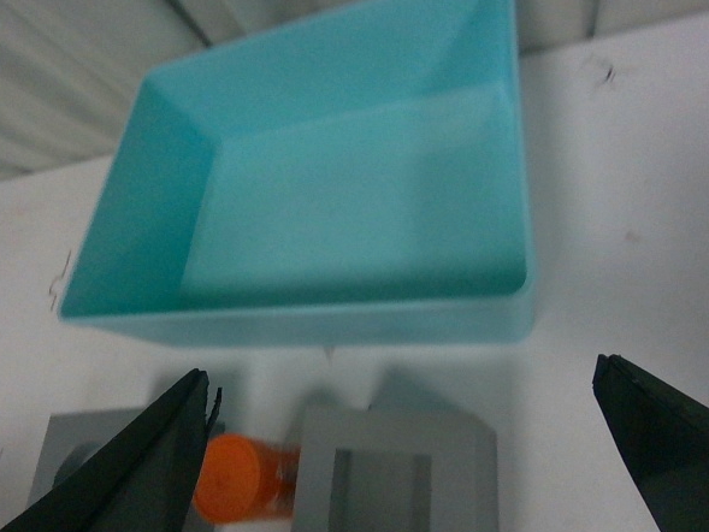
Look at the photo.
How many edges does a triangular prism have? A triangular prism has nine edges.
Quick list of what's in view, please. There's an empty teal bin, a small orange-capped container, grey boxy objects, a white tabletop, pale fabric at the back and two dark gripper fingers.
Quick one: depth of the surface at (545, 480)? roughly 272 mm
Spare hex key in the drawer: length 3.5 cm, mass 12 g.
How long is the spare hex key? 3.5 cm
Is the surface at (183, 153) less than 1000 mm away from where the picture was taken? yep
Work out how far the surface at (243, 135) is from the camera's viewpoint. roughly 482 mm
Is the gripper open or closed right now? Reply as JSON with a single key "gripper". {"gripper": "open"}
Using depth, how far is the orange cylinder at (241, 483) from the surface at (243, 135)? roughly 343 mm
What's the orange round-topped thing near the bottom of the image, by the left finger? It looks like a small container, probably a pill bottle, with an orange cap.
